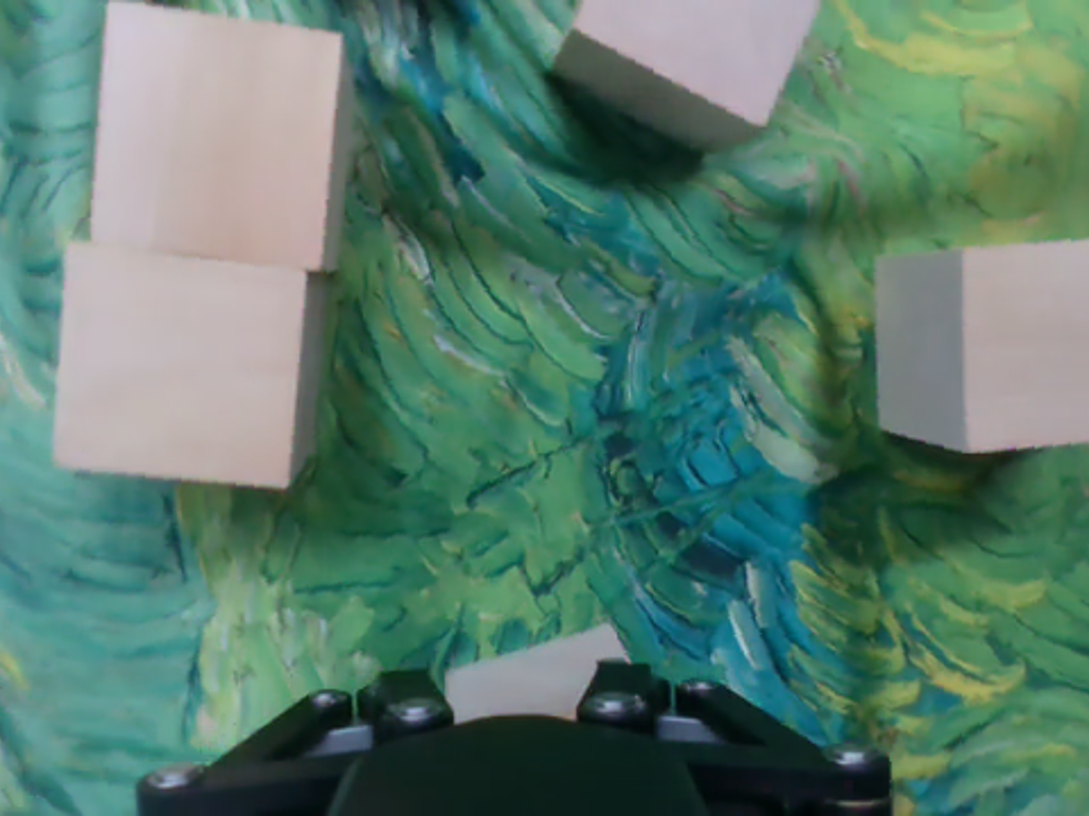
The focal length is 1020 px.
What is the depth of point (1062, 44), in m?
0.250
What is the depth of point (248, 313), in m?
0.188
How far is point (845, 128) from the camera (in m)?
0.245
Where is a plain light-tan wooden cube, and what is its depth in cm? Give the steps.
Location: (191, 359)
Edge pixels: (178, 480), (200, 259)
Apparent span = sqrt((200 - 178)^2 + (480 - 259)^2) = 222 px
Actual span ≈ 4.1 cm
Depth = focal length * actual span / apparent span = 1020 * 4.1 / 222 = 18.8 cm
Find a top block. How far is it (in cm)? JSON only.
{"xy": [225, 94], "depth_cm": 18.8}
